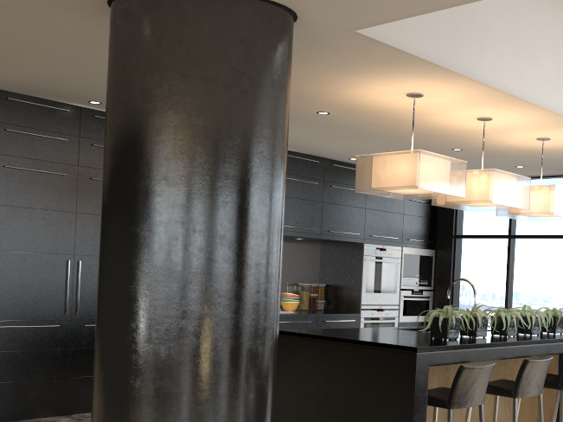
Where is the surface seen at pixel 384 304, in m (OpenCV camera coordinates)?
(1.23, 1.12, 9.02)

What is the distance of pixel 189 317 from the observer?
11.5 feet

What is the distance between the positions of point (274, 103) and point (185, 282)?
37.3 inches

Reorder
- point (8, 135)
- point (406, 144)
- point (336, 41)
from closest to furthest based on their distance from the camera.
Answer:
1. point (336, 41)
2. point (8, 135)
3. point (406, 144)

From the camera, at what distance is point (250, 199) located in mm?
3595

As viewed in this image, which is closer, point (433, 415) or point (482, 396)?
point (482, 396)

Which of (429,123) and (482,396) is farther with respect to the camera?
(429,123)

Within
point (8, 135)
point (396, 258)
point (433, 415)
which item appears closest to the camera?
point (433, 415)

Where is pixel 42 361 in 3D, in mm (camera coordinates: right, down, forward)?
(-1878, 1194, 6090)

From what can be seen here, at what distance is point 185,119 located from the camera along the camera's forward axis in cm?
356

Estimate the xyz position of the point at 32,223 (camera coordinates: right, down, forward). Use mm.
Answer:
(-1922, 105, 6082)

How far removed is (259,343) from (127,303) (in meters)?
0.63

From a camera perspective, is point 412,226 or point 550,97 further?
point 412,226

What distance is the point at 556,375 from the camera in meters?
5.91

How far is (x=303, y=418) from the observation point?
4.96 meters

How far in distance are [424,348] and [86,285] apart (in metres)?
3.14

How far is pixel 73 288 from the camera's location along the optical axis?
6291 mm

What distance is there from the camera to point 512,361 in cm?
619

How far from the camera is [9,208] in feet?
19.6

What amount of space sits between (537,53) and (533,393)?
2.39m

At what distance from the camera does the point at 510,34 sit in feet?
16.8

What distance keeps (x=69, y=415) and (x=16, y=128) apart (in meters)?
2.30

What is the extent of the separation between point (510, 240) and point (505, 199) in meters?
3.61
